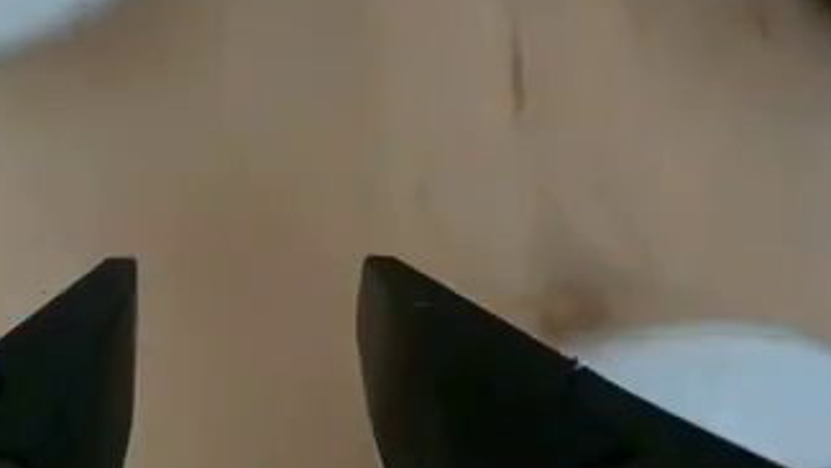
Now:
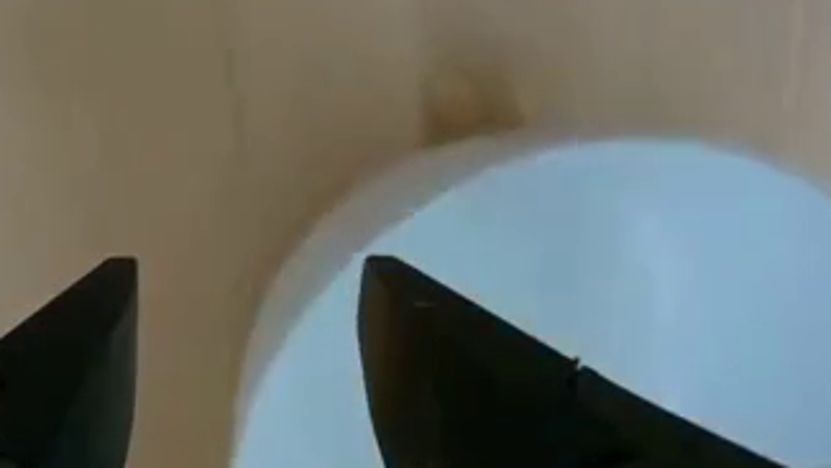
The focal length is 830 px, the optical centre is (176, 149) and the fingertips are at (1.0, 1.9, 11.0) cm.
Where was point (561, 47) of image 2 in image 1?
[646, 274]
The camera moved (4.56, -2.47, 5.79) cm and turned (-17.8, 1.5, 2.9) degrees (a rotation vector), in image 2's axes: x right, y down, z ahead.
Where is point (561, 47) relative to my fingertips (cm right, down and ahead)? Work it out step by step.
In image 1: (646, 274)
Lens distortion: small
Corrected for the turn = (646, 274) rotated by (17.8, -1.5, -2.9) degrees = (620, -9)
Parallax in x = 620 - 561 = 59 px
Pixels from centre = 620 - 176 = 444 px
Depth = (focal length · move right - pixels from centre · move ahead) / parallax = (830 · 4.56 - 444 · 5.79) / 59 = (3784.8 - 2570.76) / 59 = 1214.04 / 59 = 20.6 cm
Right of the camera = (x - centre x) · depth / focal length = (561 - 176) · 20.6 / 830 = 9.6 cm
Down from the camera = (y - centre y) · depth / focal length = (47 - 149) · 20.6 / 830 = -2.5 cm
Offset = (right, down, depth) - fingertips = (9.6, -2.5, 20.6) - (1.0, 1.9, 11.0) = (8.6, -4.4, 9.6) cm
Between the fingers? no
